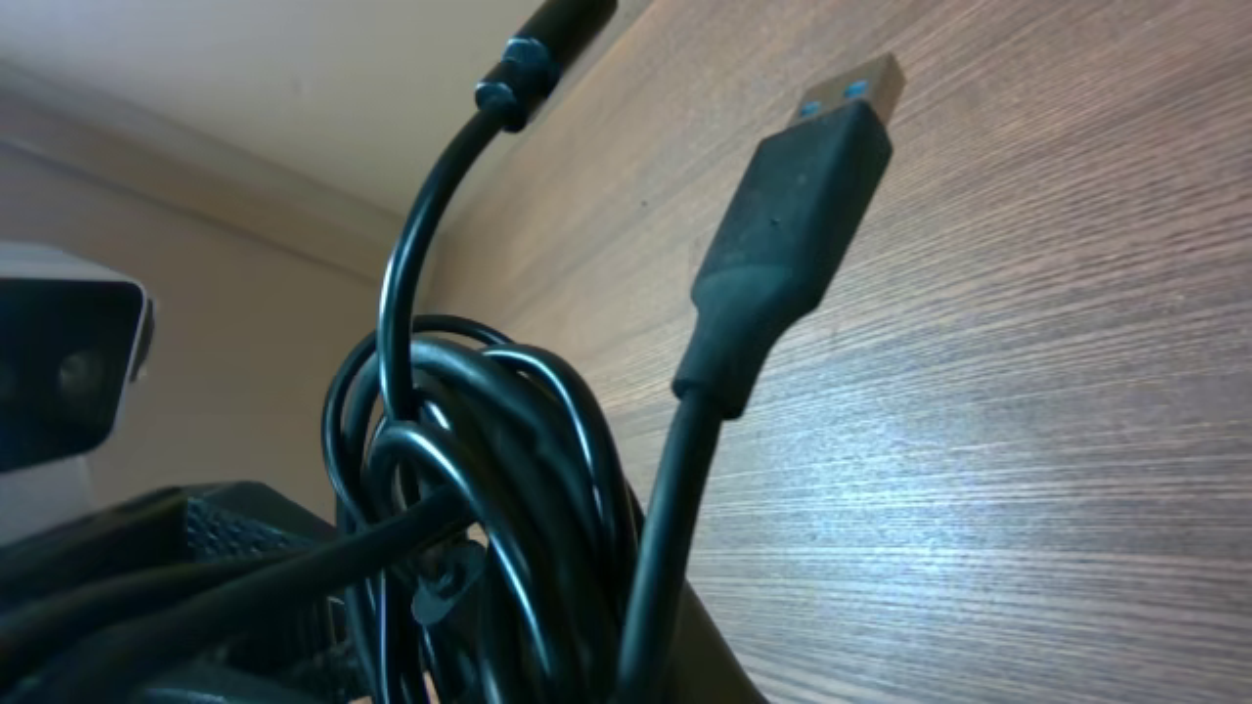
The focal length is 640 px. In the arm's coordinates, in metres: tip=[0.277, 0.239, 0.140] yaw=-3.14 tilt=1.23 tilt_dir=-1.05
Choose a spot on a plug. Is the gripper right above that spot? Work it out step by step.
Plug: at (797, 208)
Going straight down, the gripper lands at: (618, 583)
Gap right in the image ~ 0.038 m
Gap up in the image ~ 0.051 m
Image right, in the arm's axes = (cos(yaw), sin(yaw)) = (cos(-3.14), sin(-3.14)) = (-1.000, -0.002)
Image up, in the arm's axes = (-sin(yaw), cos(yaw)) = (0.002, -1.000)
Move = gap right * image right + gap up * image up = 0.038 * (-1.000, -0.002) + 0.051 * (0.002, -1.000) = (-0.038, -0.051) m
Goal = tip + move = (0.277, 0.239) + (-0.038, -0.051) = (0.239, 0.188) m
Distance to move = sqrt((-0.038)**2 + (-0.051)**2) = 0.064 m
Lined up (within 0.02 m)? 0.064 >= 0.02, so no
